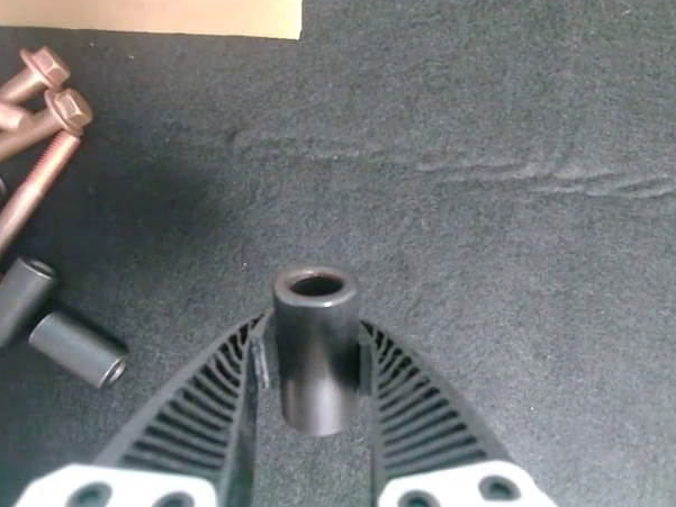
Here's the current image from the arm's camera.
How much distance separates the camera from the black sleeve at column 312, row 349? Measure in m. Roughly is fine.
0.12

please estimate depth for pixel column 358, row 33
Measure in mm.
232

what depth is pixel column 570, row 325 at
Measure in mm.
220

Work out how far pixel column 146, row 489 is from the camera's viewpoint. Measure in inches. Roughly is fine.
3

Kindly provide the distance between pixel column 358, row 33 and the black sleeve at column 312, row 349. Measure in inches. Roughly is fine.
7

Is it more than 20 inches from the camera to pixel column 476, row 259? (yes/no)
no

